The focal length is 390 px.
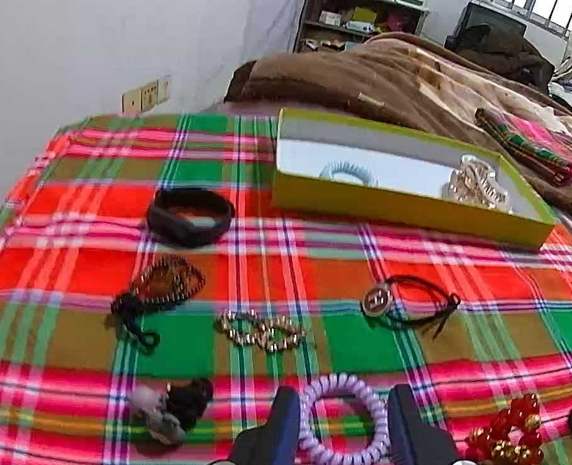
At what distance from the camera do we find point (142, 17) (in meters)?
1.004

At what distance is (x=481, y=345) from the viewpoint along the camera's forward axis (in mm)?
227

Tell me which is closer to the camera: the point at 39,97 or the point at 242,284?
the point at 242,284

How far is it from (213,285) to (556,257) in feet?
1.095

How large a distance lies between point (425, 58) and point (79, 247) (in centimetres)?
115.5

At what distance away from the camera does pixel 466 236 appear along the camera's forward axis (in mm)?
327

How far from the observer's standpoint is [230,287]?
242mm

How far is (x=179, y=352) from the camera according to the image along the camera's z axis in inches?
7.82

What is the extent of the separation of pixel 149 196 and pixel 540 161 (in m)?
0.706

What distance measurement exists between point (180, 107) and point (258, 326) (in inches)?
54.09

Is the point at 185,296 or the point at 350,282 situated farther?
the point at 350,282

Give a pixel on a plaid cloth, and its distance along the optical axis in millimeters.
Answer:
(474, 267), 291 millimeters

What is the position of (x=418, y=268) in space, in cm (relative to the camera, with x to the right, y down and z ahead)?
(10.0, 2.6, 28.1)

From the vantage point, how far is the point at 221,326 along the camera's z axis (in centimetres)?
21.6

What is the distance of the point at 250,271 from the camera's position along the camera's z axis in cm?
25.5

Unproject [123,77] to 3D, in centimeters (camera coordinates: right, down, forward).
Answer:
(-50.4, -48.6, 105.1)

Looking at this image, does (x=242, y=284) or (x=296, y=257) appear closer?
(x=242, y=284)

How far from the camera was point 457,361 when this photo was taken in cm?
21.1

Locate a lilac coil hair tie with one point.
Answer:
[342, 425]
